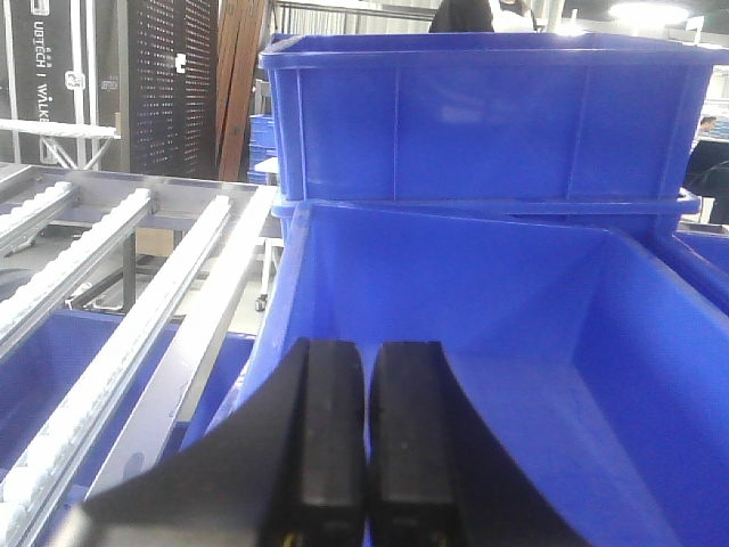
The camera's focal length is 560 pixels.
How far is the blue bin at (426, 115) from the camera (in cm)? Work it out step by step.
Actual size ~ 44.0 cm
Opposite edges: (275, 117), (699, 114)
Size in pixels = sqrt((699 - 275)**2 + (117 - 114)**2) = 424 px
Distance = focal length * actual size / size in pixels = 560 * 44.0 / 424 = 58.1 cm
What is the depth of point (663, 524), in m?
0.466
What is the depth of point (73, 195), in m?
1.047
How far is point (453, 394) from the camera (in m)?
0.098
